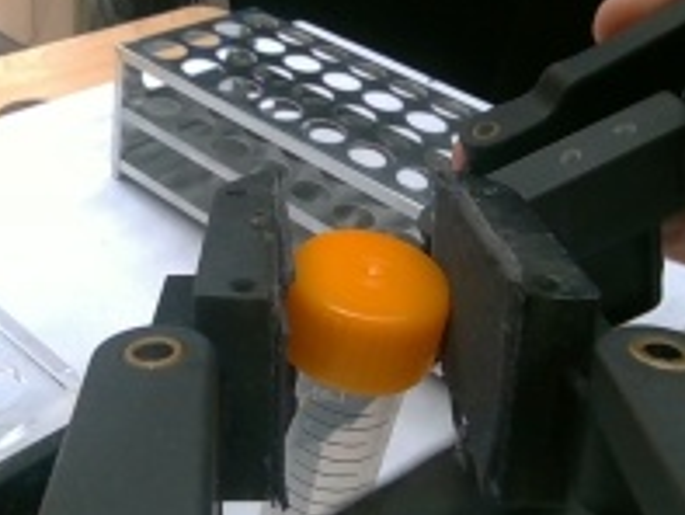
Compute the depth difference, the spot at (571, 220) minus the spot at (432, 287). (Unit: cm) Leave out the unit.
2.9
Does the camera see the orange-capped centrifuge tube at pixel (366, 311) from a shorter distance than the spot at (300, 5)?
Yes
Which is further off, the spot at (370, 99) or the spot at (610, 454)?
spot at (370, 99)
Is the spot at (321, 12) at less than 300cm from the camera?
Yes
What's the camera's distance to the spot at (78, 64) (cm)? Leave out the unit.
52.2
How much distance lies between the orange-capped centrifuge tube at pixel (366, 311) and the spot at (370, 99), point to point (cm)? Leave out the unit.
25.9
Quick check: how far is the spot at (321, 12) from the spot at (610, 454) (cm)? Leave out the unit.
137.6
